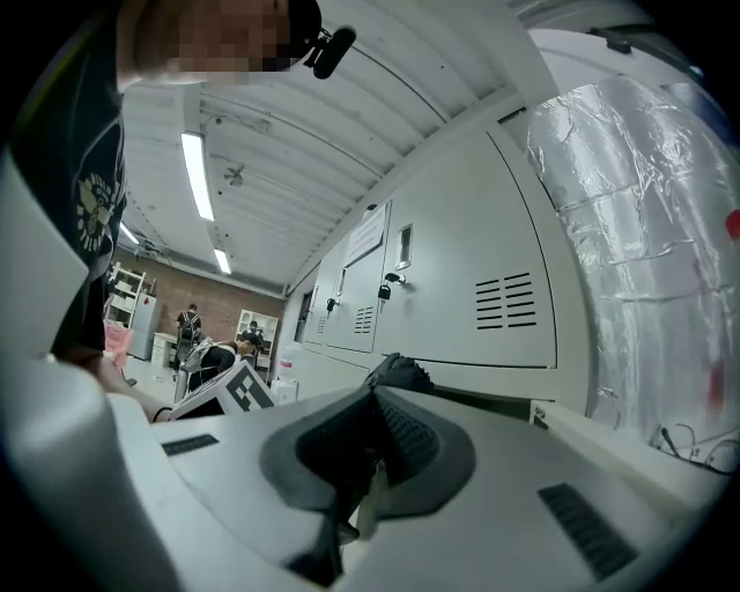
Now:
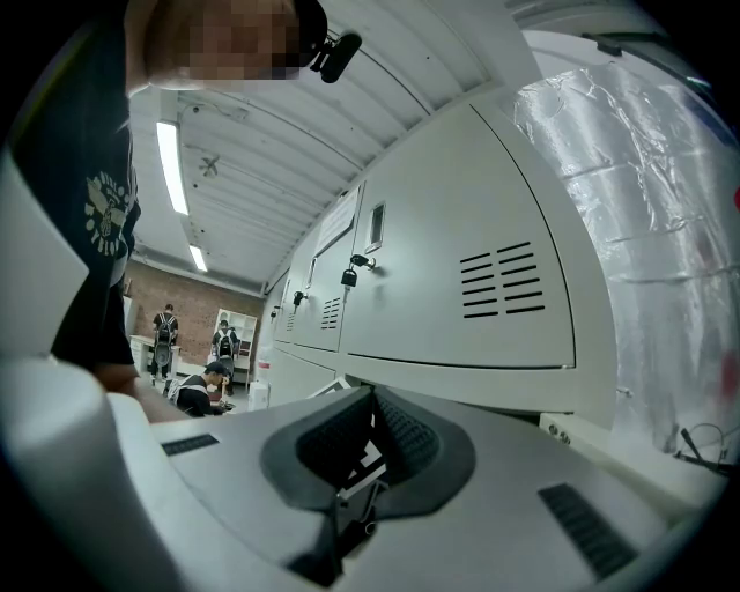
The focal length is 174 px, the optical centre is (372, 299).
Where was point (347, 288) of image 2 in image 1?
[383, 301]
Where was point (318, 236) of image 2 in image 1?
[346, 247]
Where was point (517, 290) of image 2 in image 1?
[517, 310]
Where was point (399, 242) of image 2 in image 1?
[425, 262]
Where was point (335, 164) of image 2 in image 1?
[356, 173]
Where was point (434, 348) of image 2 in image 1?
[453, 351]
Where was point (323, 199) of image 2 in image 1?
[344, 206]
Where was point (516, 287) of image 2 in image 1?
[516, 307]
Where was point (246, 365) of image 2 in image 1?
[267, 364]
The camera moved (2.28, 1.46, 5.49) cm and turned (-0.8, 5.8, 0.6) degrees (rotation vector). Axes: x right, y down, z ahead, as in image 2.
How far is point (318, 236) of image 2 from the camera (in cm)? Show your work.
Match in image 1: (346, 247)
Lens distortion: small
Without the rotation = (346, 247) rotated by (0.8, -5.8, -0.6) degrees = (327, 244)
Parallax in x = 327 − 318 = 9 px, too small to triangulate
Estimated depth ≈ 56.8 cm
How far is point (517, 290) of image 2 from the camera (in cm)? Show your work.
Match in image 1: (517, 310)
Lens distortion: too large to triangulate
Estimated depth ≈ 11.5 cm
